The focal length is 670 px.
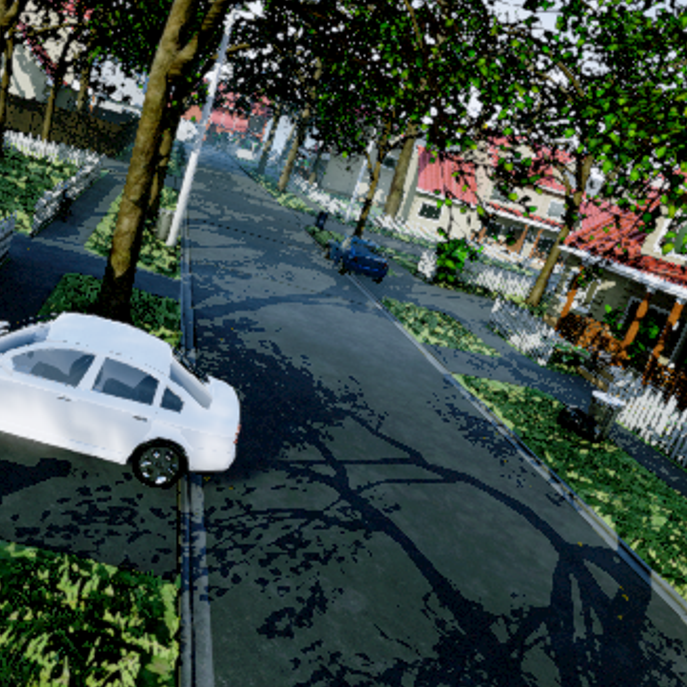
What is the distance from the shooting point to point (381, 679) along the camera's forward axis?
6.67 m

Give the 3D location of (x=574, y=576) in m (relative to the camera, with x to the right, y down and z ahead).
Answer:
(3.00, 3.12, 10.03)

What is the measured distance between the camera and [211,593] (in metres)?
6.86

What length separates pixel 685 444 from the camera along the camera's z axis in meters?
16.5

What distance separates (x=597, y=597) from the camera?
9716 millimetres

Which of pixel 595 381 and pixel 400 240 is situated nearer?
pixel 595 381

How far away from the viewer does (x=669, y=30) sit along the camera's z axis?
47.1 feet

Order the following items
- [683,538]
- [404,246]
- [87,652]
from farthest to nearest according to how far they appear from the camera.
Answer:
[404,246] > [683,538] > [87,652]

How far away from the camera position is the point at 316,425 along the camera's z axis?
11.8 metres

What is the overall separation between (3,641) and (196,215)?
26286 mm

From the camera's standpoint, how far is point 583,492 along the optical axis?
13.2 m

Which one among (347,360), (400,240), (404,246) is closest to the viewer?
(347,360)

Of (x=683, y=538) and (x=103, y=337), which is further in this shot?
(x=683, y=538)

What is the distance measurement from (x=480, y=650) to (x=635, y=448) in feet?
33.8

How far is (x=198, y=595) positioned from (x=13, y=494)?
88.4 inches

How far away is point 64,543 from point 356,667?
307cm

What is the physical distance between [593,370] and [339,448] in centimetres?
1342

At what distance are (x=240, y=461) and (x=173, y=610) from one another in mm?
3312

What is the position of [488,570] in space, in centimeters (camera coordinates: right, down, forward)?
(175, 288, 931)

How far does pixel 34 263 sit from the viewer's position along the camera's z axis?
14.5m

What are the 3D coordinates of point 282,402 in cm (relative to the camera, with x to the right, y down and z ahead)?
(-119, 103, 1222)

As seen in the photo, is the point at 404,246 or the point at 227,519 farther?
the point at 404,246

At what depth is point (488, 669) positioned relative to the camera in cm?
743
